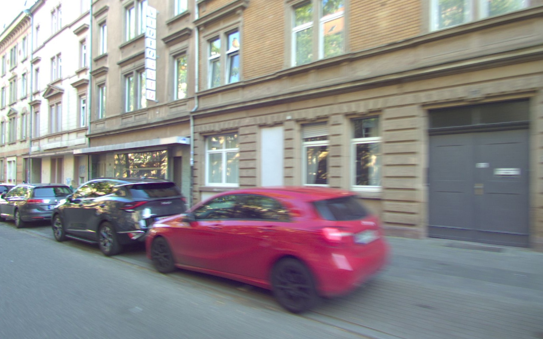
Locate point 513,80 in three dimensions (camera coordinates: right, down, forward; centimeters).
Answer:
(492, -176, 711)

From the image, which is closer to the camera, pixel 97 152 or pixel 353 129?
pixel 353 129

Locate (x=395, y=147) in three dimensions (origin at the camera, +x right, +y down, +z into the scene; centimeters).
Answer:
(307, -54, 844)

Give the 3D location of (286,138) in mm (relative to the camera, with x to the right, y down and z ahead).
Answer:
(444, -958, 10455)

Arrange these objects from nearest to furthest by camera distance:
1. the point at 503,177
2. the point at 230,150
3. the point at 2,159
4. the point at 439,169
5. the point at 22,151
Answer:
1. the point at 503,177
2. the point at 439,169
3. the point at 230,150
4. the point at 22,151
5. the point at 2,159

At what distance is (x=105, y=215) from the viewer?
21.7 ft

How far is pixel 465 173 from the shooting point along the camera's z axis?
7.80 m

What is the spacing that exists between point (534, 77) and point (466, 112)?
3854 millimetres

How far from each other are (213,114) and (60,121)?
15593 mm

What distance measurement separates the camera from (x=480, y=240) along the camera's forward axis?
7.62 metres

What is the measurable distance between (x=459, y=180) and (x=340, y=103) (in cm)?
347

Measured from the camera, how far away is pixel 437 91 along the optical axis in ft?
26.1

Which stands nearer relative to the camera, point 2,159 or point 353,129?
point 353,129

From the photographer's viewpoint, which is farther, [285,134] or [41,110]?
[41,110]

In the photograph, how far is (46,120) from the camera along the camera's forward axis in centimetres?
2375

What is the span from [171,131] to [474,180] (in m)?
11.2

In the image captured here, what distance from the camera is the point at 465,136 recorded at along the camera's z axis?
7.87 m

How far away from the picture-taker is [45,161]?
2399 centimetres

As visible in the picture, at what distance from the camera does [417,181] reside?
26.7ft

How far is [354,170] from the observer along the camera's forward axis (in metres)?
9.50

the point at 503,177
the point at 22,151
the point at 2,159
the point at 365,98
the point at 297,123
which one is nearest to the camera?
the point at 503,177

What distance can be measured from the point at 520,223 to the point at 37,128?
2977 centimetres

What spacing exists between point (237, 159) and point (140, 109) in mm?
6913
